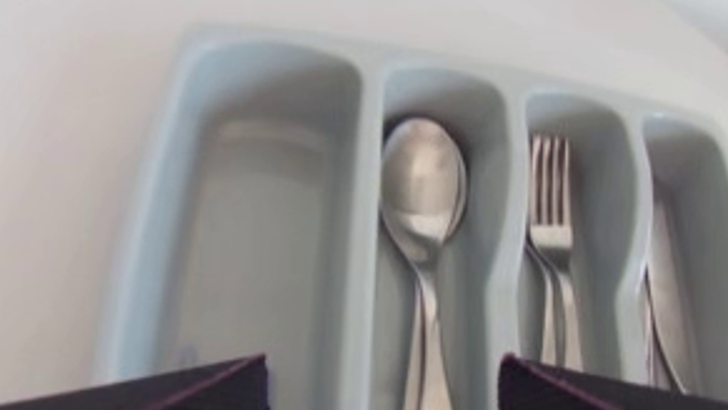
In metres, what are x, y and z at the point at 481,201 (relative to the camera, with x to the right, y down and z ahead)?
(0.053, -0.002, 0.251)

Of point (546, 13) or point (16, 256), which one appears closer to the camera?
point (16, 256)

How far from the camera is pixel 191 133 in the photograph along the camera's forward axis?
9.69 inches

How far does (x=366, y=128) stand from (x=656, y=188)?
7.23 inches

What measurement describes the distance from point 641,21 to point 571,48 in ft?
0.325

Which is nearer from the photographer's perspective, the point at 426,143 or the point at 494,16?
the point at 426,143

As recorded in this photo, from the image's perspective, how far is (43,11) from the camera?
313 millimetres

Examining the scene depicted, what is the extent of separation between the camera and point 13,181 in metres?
0.251

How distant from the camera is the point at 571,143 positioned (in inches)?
10.98

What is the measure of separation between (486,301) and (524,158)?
0.063 meters

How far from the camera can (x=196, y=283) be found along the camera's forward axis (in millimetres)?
241

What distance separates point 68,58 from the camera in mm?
296

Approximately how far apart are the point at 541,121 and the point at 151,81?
20.9 cm

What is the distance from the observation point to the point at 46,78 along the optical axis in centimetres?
28.6

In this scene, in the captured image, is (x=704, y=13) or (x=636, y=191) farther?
(x=704, y=13)

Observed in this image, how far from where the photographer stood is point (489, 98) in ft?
0.834

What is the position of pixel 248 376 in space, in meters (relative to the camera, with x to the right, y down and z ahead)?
(-0.023, 0.033, 0.106)
